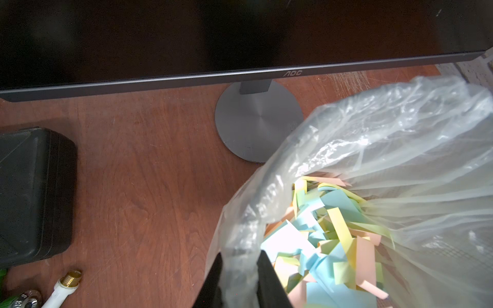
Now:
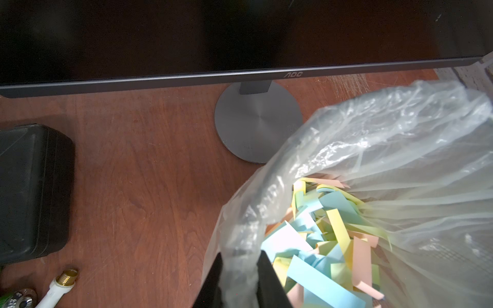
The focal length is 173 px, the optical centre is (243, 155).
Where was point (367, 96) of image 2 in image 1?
[366, 93]
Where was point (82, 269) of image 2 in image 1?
[86, 270]
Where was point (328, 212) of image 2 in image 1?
[329, 211]
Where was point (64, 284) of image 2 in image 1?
[68, 285]
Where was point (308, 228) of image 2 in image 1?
[310, 227]
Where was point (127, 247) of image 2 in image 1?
[130, 248]
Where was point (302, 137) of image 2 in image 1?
[301, 136]
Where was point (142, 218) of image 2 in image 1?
[144, 219]
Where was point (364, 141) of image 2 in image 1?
[365, 139]
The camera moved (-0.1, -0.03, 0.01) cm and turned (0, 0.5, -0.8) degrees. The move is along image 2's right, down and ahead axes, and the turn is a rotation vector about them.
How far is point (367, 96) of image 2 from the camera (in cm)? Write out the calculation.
Match in image 1: (366, 93)
Lens distortion: small
With the camera's turn undone = (366, 93) rotated by (0, -0.5, 0.8) degrees = (365, 95)
Shift in x = 365 - 367 = -2 px, too small to triangulate
Depth by eye ≈ 10.5 cm
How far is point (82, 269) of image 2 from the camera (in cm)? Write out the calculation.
Match in image 1: (86, 270)
Lens distortion: small, but non-square pixels can throw off triangulation
Depth by eye ≈ 26.9 cm
